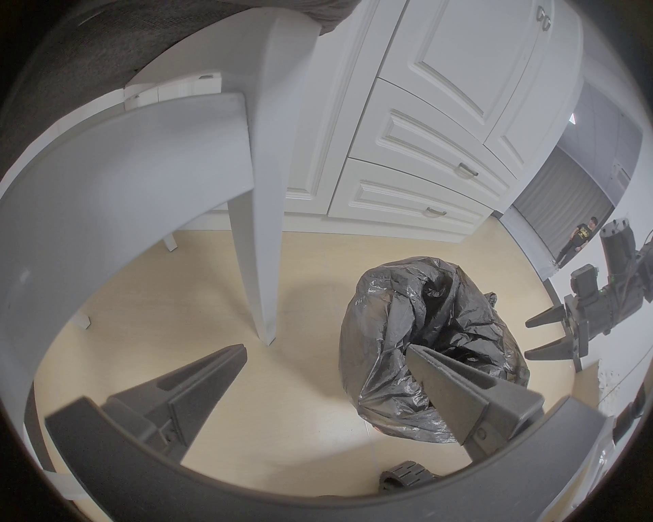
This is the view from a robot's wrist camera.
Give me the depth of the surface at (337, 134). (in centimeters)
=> The camera is 32.0 centimeters from the surface at (337, 134).
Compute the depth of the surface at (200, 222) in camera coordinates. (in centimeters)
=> Estimated at 43.3 centimeters.
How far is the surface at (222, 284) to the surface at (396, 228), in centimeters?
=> Best guess: 59.2 centimeters.
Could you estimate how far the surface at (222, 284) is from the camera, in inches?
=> That's 15.3 inches.
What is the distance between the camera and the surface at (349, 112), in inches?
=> Its depth is about 11.2 inches.
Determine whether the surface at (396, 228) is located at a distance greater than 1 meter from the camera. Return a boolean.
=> False
